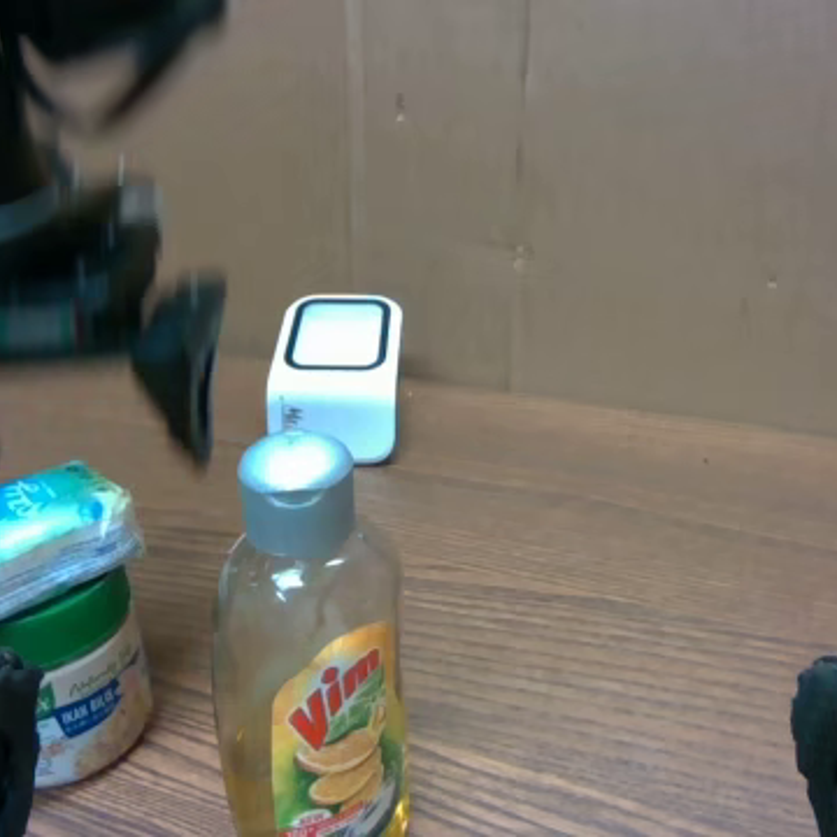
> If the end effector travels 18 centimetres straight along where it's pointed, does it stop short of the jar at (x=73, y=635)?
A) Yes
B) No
B
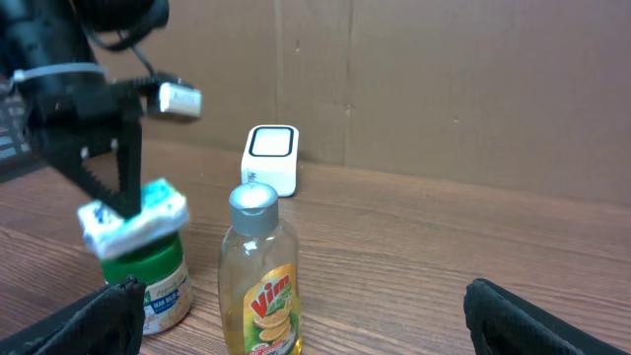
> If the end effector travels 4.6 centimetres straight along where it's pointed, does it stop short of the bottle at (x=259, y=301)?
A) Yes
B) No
A
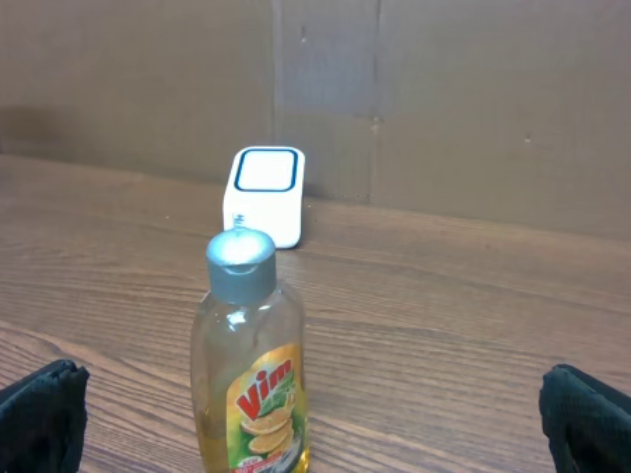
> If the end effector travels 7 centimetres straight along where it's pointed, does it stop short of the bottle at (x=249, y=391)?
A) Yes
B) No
A
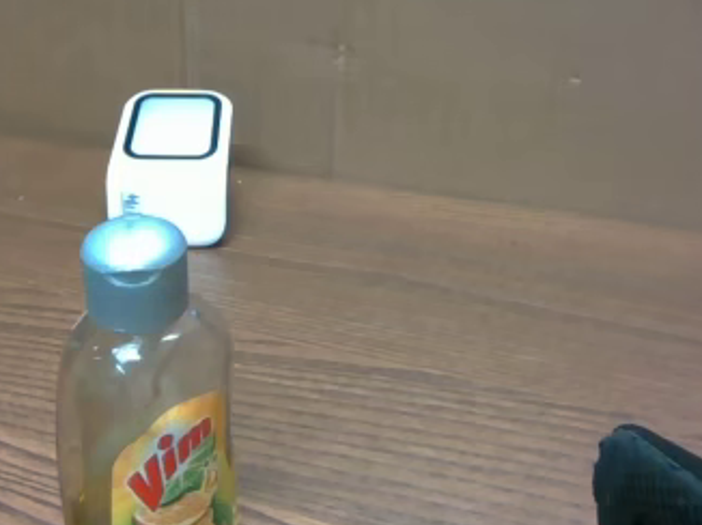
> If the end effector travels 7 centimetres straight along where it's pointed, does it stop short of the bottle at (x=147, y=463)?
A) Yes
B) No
A
